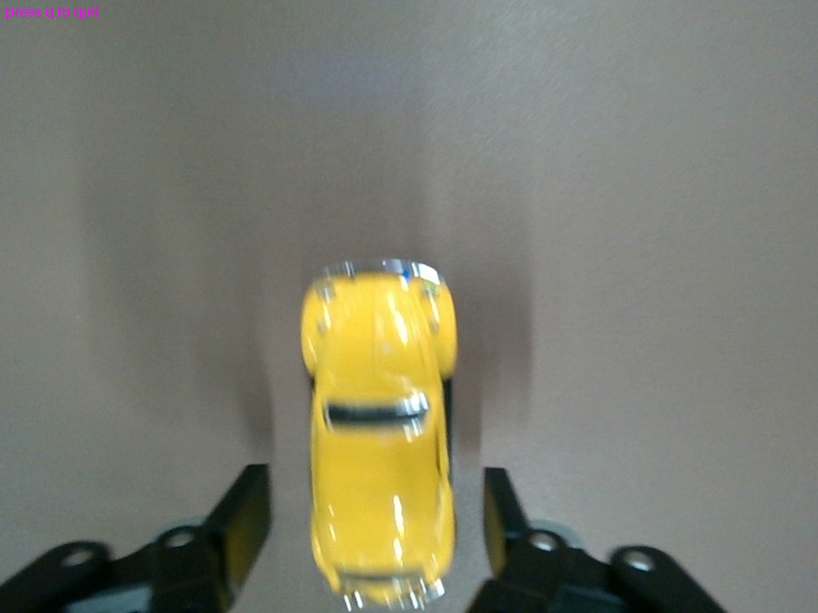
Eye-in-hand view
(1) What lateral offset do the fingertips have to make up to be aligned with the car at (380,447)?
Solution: right: 0.2 cm
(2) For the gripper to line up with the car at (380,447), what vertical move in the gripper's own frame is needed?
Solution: up: 2.8 cm
